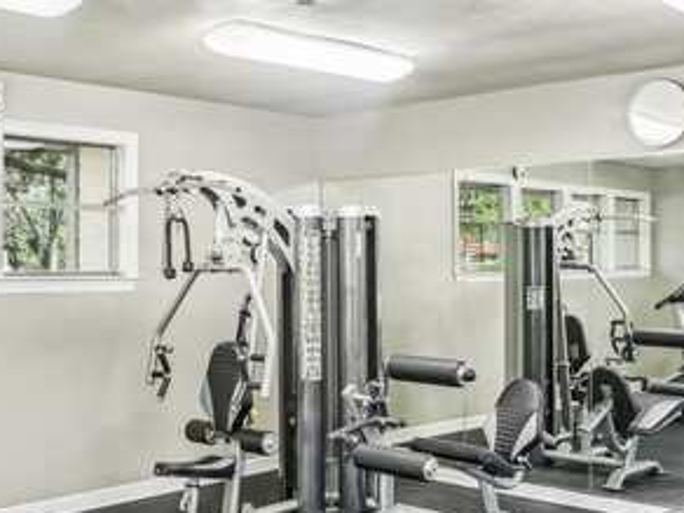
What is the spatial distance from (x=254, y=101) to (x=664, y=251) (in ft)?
8.50

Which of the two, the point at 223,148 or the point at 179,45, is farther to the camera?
the point at 223,148

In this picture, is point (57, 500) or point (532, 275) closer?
point (57, 500)

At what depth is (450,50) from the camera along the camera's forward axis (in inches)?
179

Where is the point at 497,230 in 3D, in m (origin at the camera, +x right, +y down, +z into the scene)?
(0.98, -0.15, 5.94)

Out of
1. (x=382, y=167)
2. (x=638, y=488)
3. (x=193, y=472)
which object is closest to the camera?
(x=193, y=472)

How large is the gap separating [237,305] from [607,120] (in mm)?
2455

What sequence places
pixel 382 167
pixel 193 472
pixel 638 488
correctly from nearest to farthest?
pixel 193 472 → pixel 638 488 → pixel 382 167

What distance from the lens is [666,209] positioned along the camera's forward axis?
512 cm

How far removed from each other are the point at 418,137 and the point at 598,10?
226cm

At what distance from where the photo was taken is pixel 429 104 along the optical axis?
6007mm

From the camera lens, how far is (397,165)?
6163 mm

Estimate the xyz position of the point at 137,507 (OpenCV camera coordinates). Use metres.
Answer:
(-1.15, 1.40, 5.04)

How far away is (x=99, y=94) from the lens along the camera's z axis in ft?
17.2

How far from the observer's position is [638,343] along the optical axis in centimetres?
535

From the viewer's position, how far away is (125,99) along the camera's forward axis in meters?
5.36

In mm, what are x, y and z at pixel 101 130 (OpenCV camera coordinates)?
(-1354, -706, 5247)

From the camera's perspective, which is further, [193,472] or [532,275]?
[532,275]

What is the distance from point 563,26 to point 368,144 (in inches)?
92.5

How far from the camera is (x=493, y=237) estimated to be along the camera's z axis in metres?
6.01

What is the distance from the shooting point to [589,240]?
5.42 meters

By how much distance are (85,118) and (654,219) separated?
3.18m

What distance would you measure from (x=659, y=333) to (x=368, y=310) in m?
1.65
